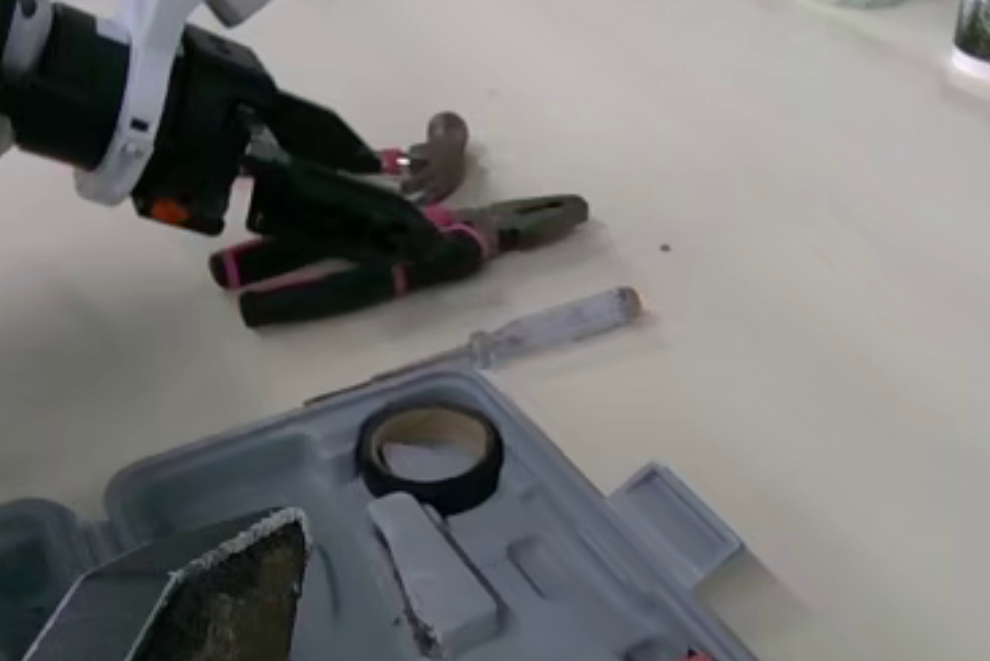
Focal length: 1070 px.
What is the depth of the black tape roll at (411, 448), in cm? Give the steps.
Physical size ≈ 4.6 cm
Endpoints: (359, 434), (500, 473)
Size in pixels = √((500 - 359)² + (473 - 434)²) = 146 px
Depth = focal length · physical size / size in pixels = 1070 · 4.6 / 146 = 33.7 cm
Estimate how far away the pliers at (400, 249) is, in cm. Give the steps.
Physical size ≈ 15.4 cm
Endpoints: (222, 285), (587, 212)
Size in pixels = √((587 - 222)² + (285 - 212)²) = 372 px
Depth = focal length · physical size / size in pixels = 1070 · 15.4 / 372 = 44.3 cm
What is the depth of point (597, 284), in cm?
44.0
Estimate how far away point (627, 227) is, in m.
0.48
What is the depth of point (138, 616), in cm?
6.9
